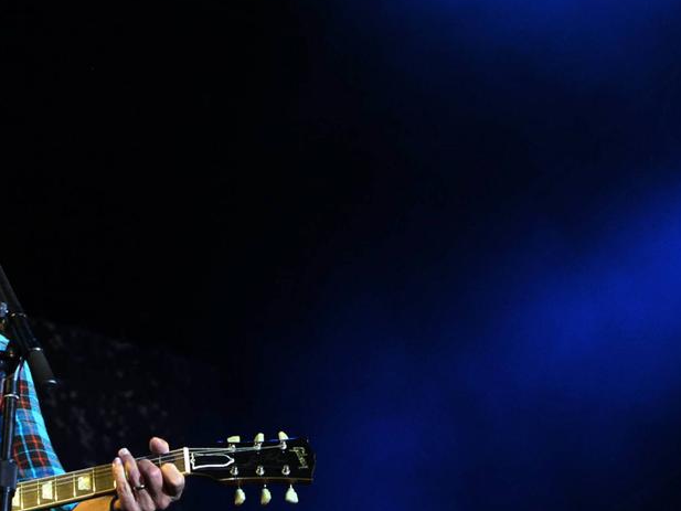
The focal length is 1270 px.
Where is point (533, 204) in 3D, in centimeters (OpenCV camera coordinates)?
(106, -28, 706)

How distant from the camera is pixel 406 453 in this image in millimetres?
7939

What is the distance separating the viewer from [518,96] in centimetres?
641

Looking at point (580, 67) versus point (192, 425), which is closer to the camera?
point (580, 67)

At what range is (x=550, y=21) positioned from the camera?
19.8 ft

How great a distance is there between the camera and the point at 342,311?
7.87 meters

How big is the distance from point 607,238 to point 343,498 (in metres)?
2.28

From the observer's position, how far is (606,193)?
6.96 m

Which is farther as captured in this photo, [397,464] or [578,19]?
[397,464]

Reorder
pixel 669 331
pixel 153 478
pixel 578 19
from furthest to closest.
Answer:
1. pixel 669 331
2. pixel 578 19
3. pixel 153 478

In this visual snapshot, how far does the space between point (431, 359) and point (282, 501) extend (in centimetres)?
128

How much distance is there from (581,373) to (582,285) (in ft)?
1.94

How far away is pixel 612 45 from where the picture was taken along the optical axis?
20.2 feet

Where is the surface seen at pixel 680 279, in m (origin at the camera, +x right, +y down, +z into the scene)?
(1.86, 0.14, 7.09)

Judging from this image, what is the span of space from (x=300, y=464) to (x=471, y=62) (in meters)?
3.57

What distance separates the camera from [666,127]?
6.60 m

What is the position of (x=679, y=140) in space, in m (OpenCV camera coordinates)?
(1.74, -0.59, 6.67)

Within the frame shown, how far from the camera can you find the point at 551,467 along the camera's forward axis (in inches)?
307

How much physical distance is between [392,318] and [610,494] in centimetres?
167

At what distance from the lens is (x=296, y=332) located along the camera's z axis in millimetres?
8031

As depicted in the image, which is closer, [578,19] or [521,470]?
[578,19]

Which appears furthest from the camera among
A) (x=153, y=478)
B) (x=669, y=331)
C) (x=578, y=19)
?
(x=669, y=331)

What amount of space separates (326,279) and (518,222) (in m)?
1.23
